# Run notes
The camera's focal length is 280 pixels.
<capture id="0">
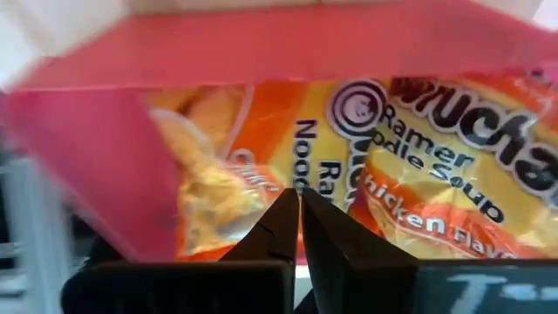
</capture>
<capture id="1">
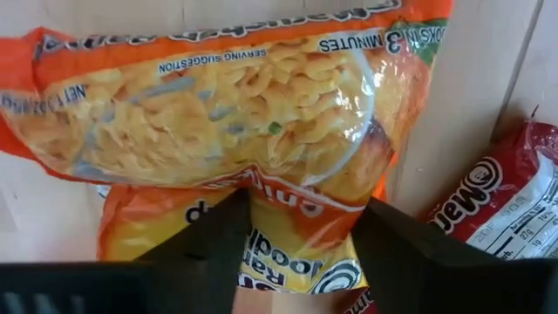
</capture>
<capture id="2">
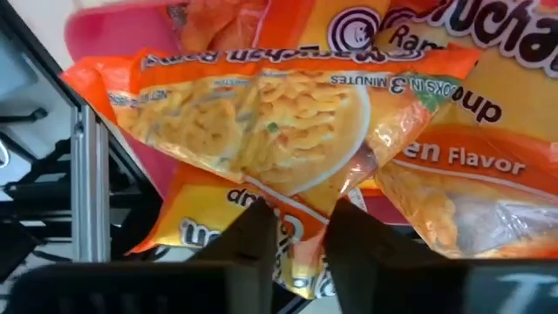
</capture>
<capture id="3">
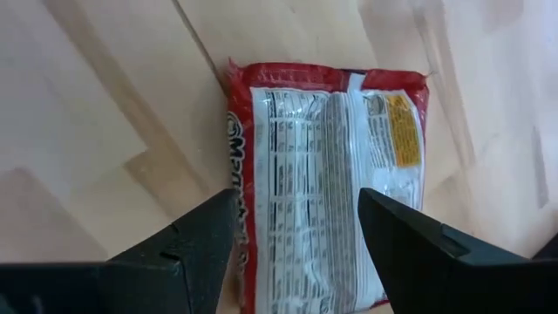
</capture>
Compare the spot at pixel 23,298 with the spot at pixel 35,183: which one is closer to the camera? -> Pretty sure it's the spot at pixel 23,298.
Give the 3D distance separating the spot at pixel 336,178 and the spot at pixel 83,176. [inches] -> 4.6 inches
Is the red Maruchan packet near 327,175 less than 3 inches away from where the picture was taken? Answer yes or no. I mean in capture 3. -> no
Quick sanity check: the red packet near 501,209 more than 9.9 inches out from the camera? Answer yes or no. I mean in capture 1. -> no
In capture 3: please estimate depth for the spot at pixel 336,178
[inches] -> Around 5.4 inches.
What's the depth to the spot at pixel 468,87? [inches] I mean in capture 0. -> Looks like 3.3 inches.
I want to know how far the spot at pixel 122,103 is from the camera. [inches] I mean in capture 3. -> Roughly 5.0 inches.
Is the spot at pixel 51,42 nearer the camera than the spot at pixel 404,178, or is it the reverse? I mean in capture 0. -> The spot at pixel 404,178, I think.
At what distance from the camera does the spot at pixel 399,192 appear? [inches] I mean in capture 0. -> 4.4 inches.
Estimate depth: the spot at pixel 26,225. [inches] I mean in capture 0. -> The depth is 7.0 inches.
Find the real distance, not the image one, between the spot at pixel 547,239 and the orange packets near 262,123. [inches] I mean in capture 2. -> 3.6 inches or so.
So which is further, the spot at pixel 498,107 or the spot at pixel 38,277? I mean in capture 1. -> The spot at pixel 498,107 sits farther back.
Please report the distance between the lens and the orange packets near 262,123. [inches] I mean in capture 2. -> Looks like 3.4 inches.
